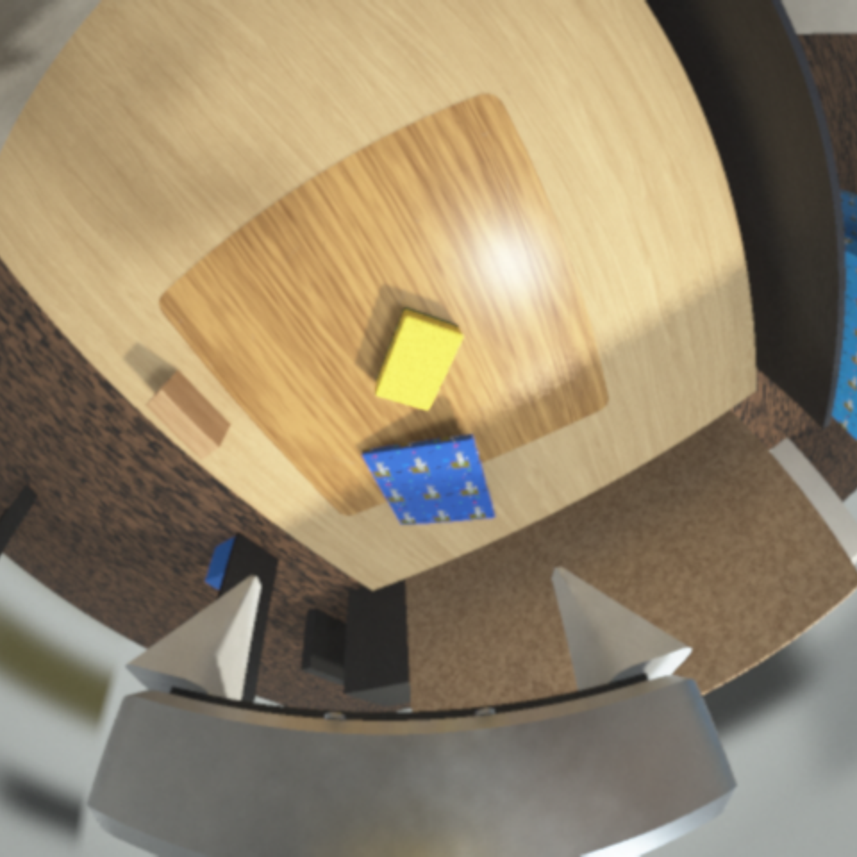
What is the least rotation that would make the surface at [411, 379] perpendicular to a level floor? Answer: Around 90 deg
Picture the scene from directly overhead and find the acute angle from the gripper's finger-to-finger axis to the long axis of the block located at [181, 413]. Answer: Around 59 deg
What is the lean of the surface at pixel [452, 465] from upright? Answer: Around 77 deg
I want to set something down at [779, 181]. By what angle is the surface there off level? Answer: Around 90 deg
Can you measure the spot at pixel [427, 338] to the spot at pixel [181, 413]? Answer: Around 11.7 in
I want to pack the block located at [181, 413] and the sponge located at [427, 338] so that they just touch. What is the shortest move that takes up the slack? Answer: Around 8.0 in
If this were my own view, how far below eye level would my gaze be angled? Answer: Around 53 deg
